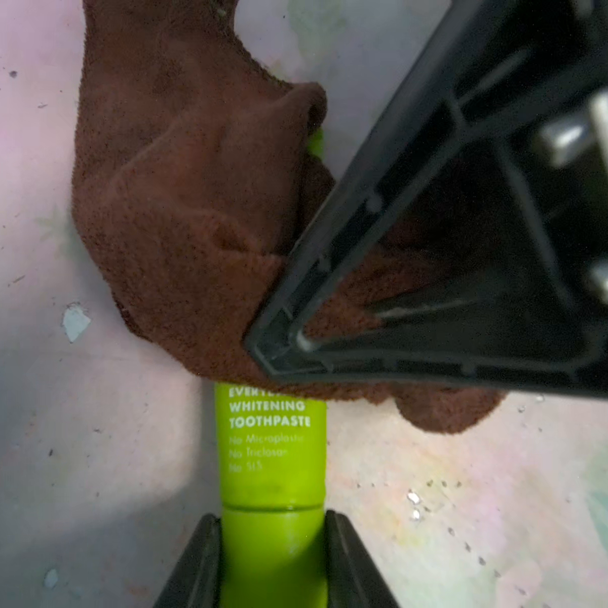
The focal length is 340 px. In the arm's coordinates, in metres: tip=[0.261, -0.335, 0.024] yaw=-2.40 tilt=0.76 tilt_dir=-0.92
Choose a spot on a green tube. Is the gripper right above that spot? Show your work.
Green tube: at (270, 427)
Where the gripper would land: (274, 510)
Offset right in the picture ≈ -0.002 m
Offset up in the picture ≈ 0.021 m
Picture right, in the arm's axes = (cos(yaw), sin(yaw)) = (cos(-2.40), sin(-2.40)) = (-0.737, -0.675)
Picture up, in the arm's axes = (-sin(yaw), cos(yaw)) = (0.675, -0.737)
Move = offset right * picture right + offset up * picture up = -0.002 * (-0.737, -0.675) + 0.021 * (0.675, -0.737) = (0.016, -0.014) m
New position = tip + move = (0.261, -0.335) + (0.016, -0.014) = (0.277, -0.349) m
Distance to move = sqrt(0.016^2 + (-0.014)^2) = 0.021 m
Lined up (within 0.02 m)? 0.021 >= 0.02, so no
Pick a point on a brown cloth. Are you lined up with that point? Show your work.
Brown cloth: at (199, 182)
Where the gripper would land: (274, 510)
Offset right in the picture ≈ -0.026 m
Offset up in the picture ≈ 0.097 m
Picture right, in the arm's axes = (cos(yaw), sin(yaw)) = (cos(-2.40), sin(-2.40)) = (-0.737, -0.675)
Picture up, in the arm's axes = (-sin(yaw), cos(yaw)) = (0.675, -0.737)
Move = offset right * picture right + offset up * picture up = -0.026 * (-0.737, -0.675) + 0.097 * (0.675, -0.737) = (0.085, -0.054) m
New position = tip + move = (0.261, -0.335) + (0.085, -0.054) = (0.346, -0.389) m
Distance to move = sqrt(0.085^2 + (-0.054)^2) = 0.101 m
Lined up (within 0.02 m)? 0.101 >= 0.02, so no
